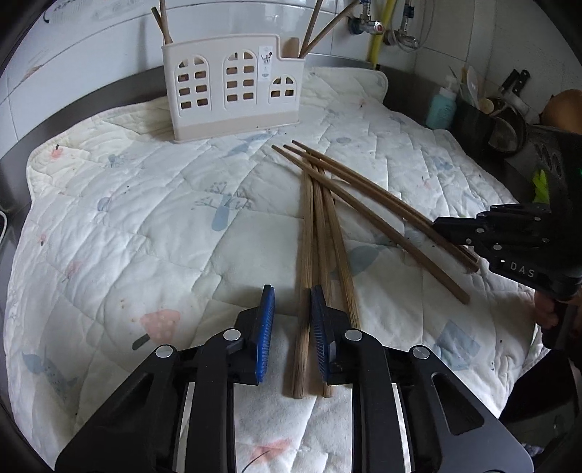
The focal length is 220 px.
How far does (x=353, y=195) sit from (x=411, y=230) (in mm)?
62

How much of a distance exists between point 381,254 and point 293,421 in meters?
0.126

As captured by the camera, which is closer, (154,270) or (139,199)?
(154,270)

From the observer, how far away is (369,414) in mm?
42

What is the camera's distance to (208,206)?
0.581 ft

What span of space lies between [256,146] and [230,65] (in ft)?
0.380

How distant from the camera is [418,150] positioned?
298 mm

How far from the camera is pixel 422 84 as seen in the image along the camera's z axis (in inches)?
18.28

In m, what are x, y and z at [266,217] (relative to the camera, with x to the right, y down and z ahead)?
(-0.020, -0.014, 0.174)

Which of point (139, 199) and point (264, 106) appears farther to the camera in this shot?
point (264, 106)

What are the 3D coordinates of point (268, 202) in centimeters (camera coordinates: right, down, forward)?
(-2.0, -2.7, 18.5)

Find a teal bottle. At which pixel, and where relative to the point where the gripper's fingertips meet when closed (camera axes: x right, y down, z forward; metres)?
[440,109], offset (0.360, -0.341, 0.263)

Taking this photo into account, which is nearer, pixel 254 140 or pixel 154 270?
pixel 154 270

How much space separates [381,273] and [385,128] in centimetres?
31.3

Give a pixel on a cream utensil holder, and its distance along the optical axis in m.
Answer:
(233, 87), 0.235 m

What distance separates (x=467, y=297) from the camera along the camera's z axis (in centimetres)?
12.8

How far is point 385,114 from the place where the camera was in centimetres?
41.6

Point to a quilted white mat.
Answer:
(146,226)

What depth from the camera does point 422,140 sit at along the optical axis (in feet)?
1.091

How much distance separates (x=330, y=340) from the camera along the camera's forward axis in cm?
7.6
